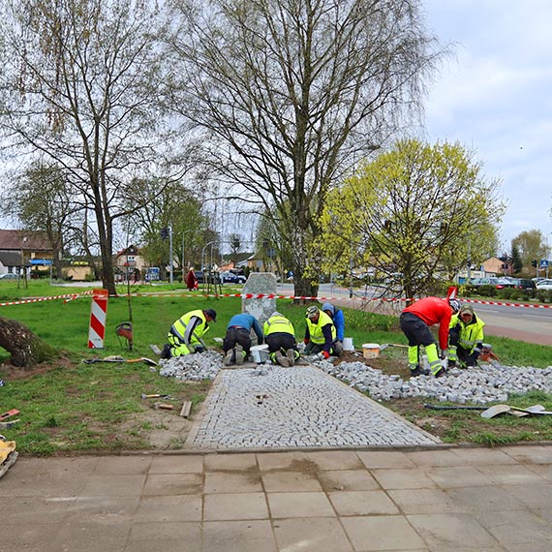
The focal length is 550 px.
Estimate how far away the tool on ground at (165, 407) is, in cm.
681.6
